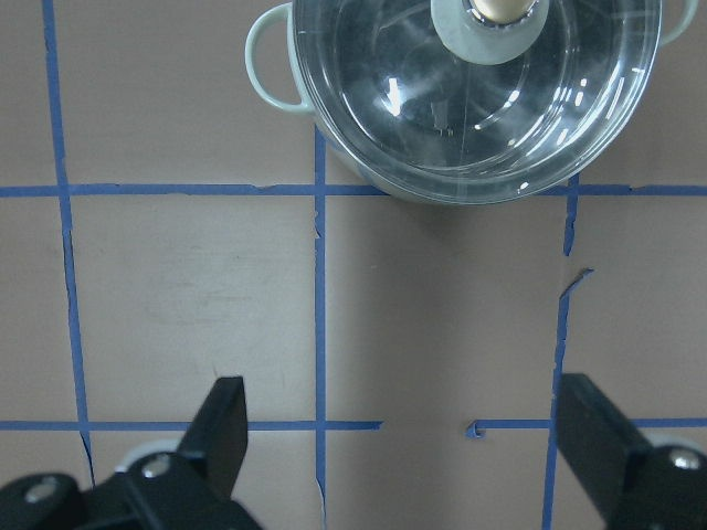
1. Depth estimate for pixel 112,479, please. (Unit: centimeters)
Depth: 10.0 centimeters.
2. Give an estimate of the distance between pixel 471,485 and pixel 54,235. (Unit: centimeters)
approx 48.2 centimeters
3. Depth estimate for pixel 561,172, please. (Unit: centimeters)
Depth: 35.3 centimeters.
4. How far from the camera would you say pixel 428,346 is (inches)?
Approximately 20.2 inches.
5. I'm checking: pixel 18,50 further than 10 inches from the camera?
yes
